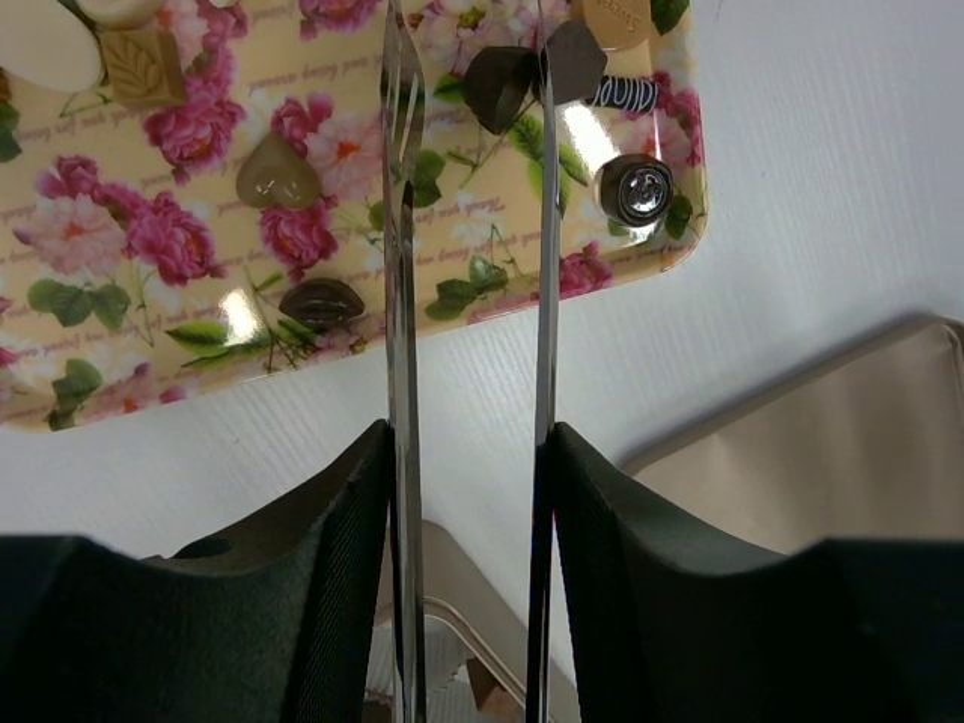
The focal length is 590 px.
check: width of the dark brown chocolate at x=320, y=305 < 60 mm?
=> yes
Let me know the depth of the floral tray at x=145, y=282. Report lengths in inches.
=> 9.0 in
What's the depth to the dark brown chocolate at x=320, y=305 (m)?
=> 0.230 m
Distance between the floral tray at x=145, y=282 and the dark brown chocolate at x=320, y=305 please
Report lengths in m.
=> 0.068 m
